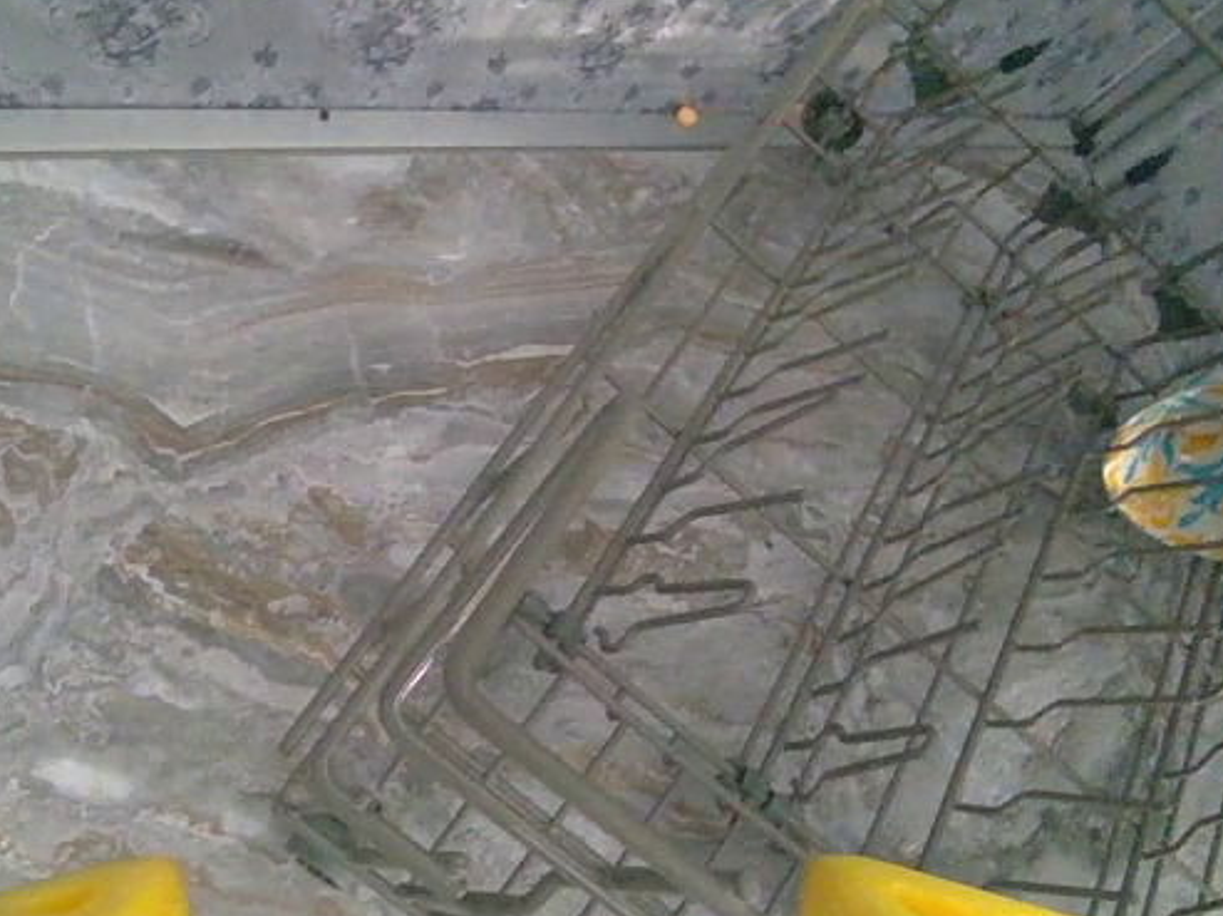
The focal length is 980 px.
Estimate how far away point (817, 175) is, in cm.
55.5
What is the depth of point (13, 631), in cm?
34.7
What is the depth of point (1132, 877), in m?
0.471
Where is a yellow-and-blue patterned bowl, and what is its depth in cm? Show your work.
Location: (1191, 458)
Opposite edges: (1180, 386), (1180, 549)
Apparent span = 549 - 386 = 163 px
Physical span ≈ 8.9 cm
Depth = focal length × physical span / apparent span = 980 × 8.9 / 163 = 53.5 cm
